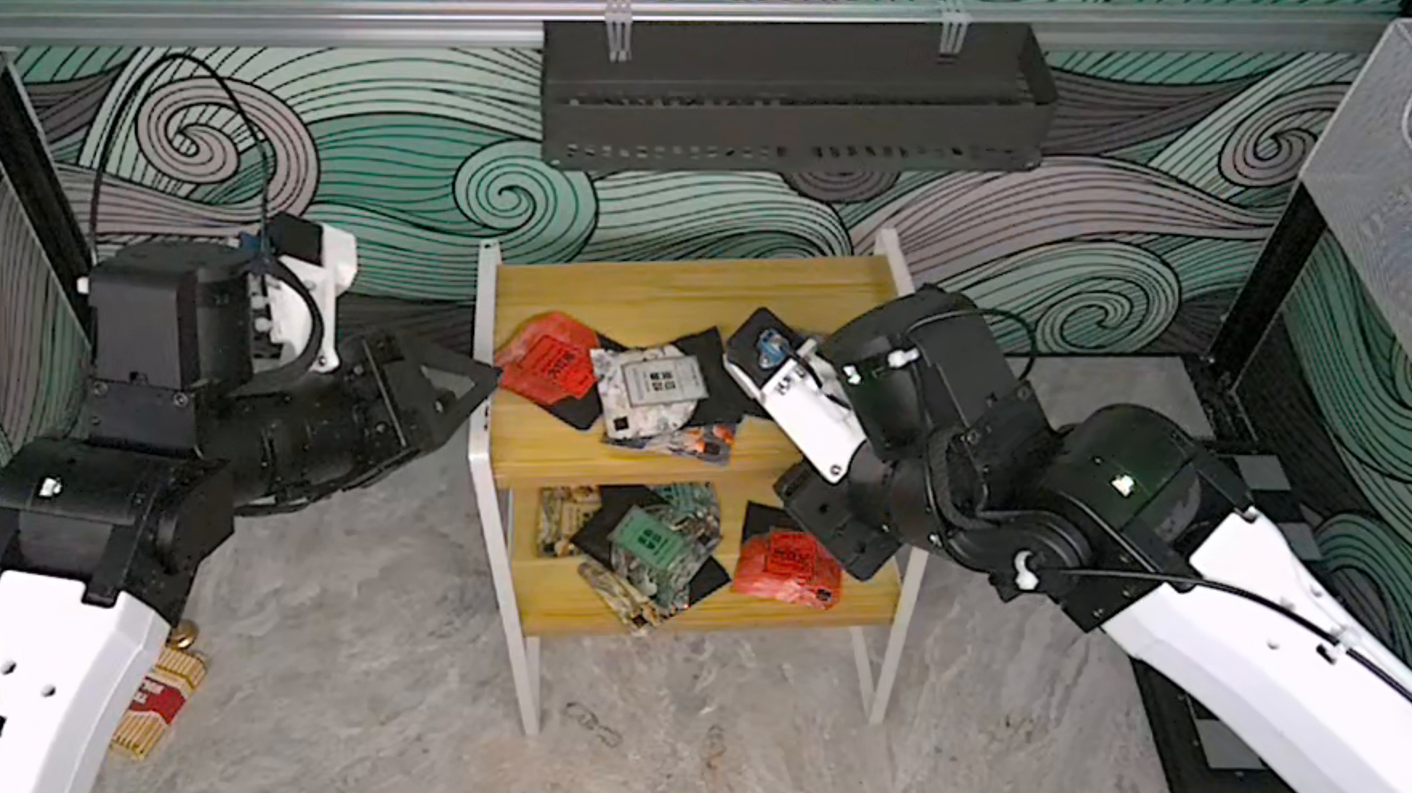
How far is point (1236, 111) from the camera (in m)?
1.059
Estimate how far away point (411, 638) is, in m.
1.021
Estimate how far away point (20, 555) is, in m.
0.455
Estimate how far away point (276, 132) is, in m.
1.083
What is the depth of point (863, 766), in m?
0.944
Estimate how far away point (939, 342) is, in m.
0.485
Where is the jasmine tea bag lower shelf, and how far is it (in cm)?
(649, 553), 86.5 cm
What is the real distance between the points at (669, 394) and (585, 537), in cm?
17.1
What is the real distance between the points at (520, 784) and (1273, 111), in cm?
89.7
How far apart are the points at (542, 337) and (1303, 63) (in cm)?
74.4
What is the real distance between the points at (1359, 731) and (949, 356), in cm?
20.4
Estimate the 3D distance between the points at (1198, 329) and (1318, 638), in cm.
91.7
